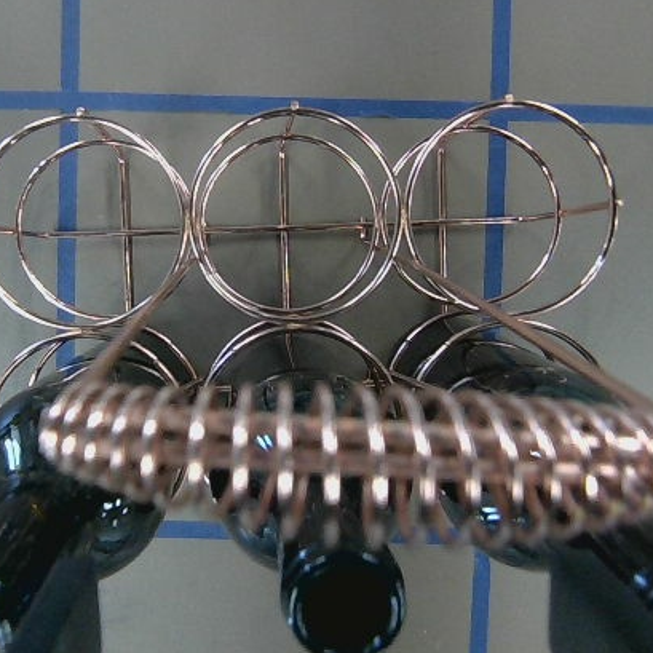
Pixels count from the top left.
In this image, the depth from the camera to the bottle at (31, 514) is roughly 19.3 cm.
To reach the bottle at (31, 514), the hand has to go left.
